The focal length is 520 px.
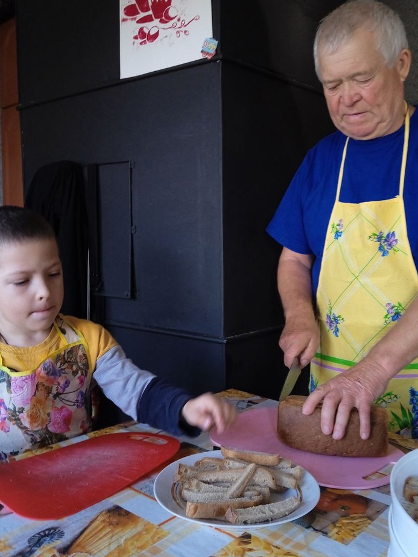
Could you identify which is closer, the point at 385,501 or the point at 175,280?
the point at 385,501

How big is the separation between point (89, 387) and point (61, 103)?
1386 millimetres

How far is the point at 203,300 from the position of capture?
5.82 feet

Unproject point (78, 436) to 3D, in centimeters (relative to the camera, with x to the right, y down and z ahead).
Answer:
(-26, 31, 103)

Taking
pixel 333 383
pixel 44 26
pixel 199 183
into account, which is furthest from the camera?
pixel 44 26

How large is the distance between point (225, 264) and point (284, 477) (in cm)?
101

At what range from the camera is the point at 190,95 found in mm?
1742

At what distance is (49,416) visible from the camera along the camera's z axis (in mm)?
1188

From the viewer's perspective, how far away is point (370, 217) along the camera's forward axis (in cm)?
121

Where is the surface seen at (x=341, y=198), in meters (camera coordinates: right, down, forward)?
(0.33, -0.20, 1.27)

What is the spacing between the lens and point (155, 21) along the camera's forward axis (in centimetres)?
181

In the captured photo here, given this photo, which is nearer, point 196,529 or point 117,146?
point 196,529

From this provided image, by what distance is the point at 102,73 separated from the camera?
6.58 feet

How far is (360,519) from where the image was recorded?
714 mm

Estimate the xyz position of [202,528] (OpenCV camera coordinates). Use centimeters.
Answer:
(-1, 33, 69)

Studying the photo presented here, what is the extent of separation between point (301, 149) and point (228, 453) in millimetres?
1446

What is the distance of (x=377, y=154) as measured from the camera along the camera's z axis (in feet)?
4.05

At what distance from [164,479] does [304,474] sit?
22 cm

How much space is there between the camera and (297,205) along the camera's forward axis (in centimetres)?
138

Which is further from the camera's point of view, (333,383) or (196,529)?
(333,383)

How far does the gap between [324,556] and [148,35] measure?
5.67 feet

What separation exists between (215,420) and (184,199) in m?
1.00

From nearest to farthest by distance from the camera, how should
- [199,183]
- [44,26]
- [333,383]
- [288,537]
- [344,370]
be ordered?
1. [288,537]
2. [333,383]
3. [344,370]
4. [199,183]
5. [44,26]
